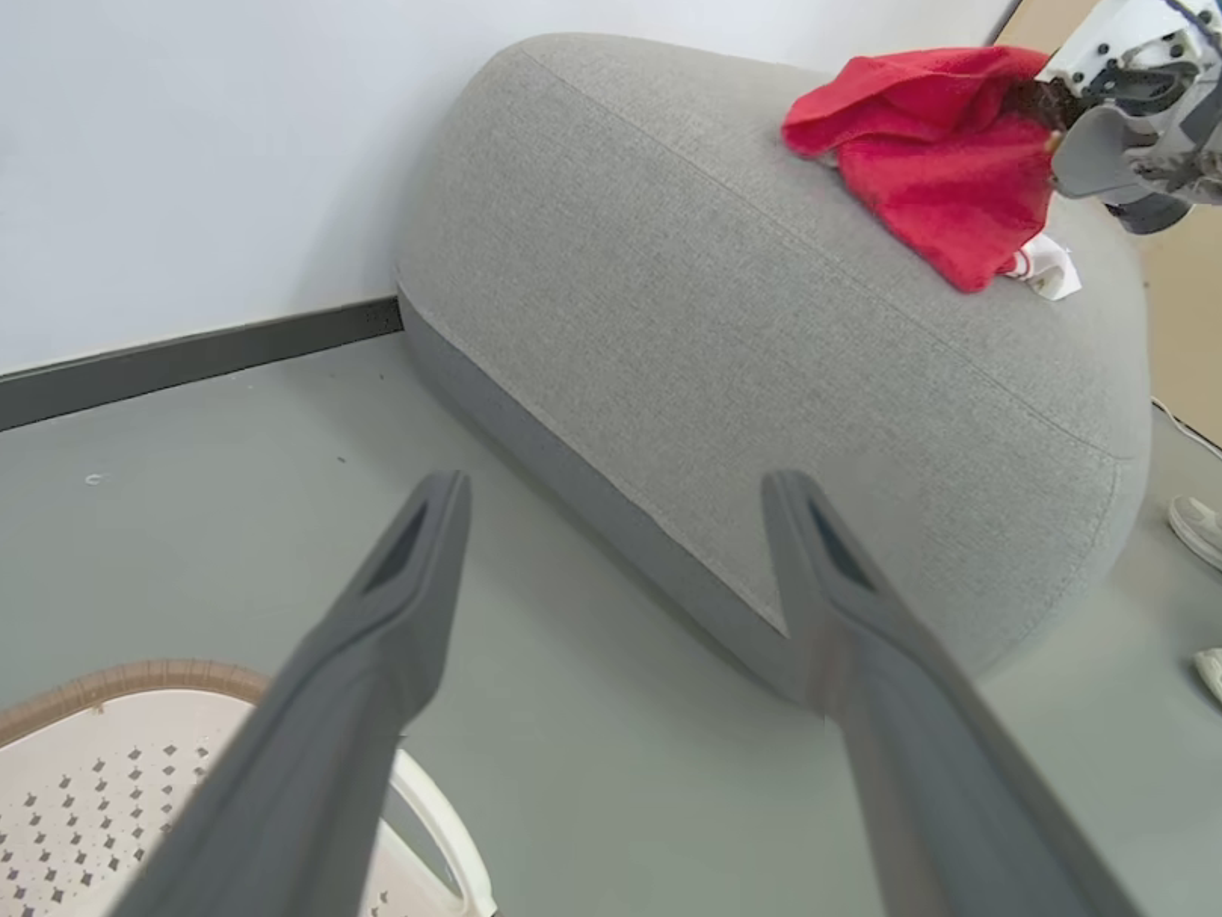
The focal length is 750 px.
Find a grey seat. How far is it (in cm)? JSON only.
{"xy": [722, 304], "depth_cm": 45.6}
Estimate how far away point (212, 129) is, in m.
0.472
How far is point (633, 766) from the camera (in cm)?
49.9
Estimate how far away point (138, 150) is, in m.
0.443
